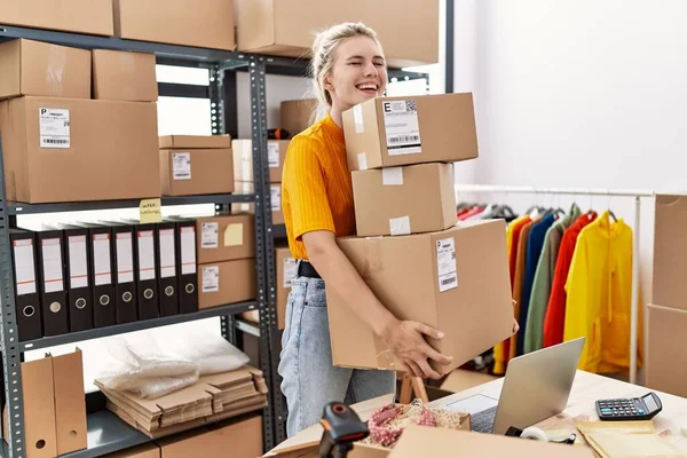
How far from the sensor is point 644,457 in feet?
3.84

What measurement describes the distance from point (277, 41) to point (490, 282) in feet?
4.19

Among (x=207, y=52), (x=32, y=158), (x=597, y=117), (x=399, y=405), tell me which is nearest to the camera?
(x=399, y=405)

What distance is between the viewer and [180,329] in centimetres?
287

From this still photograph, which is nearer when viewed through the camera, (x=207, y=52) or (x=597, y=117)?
(x=207, y=52)

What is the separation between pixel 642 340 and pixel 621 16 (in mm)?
1483

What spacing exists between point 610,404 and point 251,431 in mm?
1534

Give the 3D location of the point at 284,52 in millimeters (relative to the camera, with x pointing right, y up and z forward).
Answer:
(-227, 681, 2516)

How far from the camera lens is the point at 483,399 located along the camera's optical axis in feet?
4.99

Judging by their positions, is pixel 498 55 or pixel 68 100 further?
pixel 498 55

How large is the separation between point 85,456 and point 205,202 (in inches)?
38.5

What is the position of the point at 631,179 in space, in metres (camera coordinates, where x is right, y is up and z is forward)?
(1.34, 0.23, 3.04)

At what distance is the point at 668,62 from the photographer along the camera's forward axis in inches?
113

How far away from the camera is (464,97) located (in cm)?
148

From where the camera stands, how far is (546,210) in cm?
318

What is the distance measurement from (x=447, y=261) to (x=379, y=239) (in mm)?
155

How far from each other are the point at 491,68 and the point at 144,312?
7.66 feet

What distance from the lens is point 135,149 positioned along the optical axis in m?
2.21

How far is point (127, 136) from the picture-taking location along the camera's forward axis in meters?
2.19

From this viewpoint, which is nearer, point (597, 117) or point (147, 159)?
point (147, 159)

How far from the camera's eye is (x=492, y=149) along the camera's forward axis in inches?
143

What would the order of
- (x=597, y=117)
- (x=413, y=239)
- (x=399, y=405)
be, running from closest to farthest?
(x=399, y=405) → (x=413, y=239) → (x=597, y=117)

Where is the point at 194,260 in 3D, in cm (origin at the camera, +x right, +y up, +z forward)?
(-56, -12, 246)
